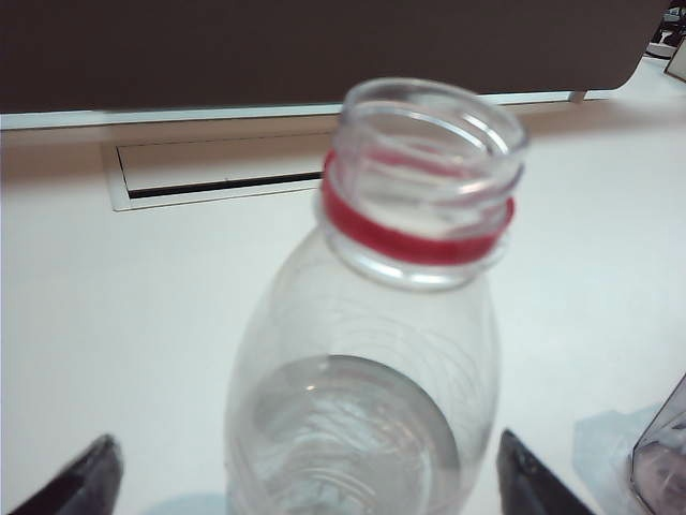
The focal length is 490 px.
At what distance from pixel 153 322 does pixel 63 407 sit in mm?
72

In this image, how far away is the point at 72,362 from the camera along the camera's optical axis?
291mm

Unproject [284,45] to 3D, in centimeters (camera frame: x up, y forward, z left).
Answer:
(22.8, 52.3, 7.2)

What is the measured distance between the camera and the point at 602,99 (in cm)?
83.7

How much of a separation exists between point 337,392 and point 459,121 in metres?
0.477

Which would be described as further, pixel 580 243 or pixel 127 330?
pixel 580 243

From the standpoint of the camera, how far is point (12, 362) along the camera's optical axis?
285 mm

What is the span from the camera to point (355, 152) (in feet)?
1.780

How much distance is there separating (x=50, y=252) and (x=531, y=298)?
371 mm

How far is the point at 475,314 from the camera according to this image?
37.5 centimetres

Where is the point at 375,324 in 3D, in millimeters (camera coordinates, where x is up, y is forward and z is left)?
(-48, 351, -17)

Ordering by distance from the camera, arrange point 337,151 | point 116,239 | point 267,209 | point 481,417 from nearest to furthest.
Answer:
1. point 481,417
2. point 116,239
3. point 267,209
4. point 337,151

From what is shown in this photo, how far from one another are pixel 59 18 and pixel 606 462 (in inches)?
21.30

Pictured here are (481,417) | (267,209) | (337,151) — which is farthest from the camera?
(337,151)

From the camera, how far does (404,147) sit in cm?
56.5

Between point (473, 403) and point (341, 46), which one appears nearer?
point (473, 403)

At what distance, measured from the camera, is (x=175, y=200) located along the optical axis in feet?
1.410

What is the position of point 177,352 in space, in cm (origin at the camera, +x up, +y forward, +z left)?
(-5.9, 30.7, 11.0)

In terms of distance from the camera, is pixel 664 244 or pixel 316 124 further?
pixel 316 124

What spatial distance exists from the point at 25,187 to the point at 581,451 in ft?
1.527

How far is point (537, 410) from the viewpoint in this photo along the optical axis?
0.315 meters

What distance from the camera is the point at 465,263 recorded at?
423 millimetres

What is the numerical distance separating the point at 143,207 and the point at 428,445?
29.9 centimetres
